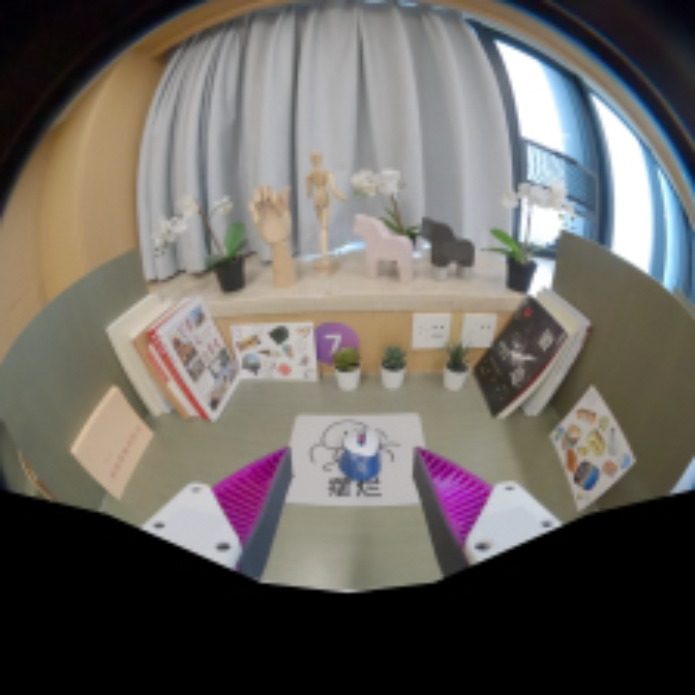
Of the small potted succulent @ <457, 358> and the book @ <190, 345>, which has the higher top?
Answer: the book
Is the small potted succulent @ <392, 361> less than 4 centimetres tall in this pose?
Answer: no
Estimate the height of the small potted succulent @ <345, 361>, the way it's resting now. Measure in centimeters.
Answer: approximately 9.1 centimetres
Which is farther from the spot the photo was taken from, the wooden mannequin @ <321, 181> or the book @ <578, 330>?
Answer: the wooden mannequin
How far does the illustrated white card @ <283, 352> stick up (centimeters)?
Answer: approximately 13.2 centimetres
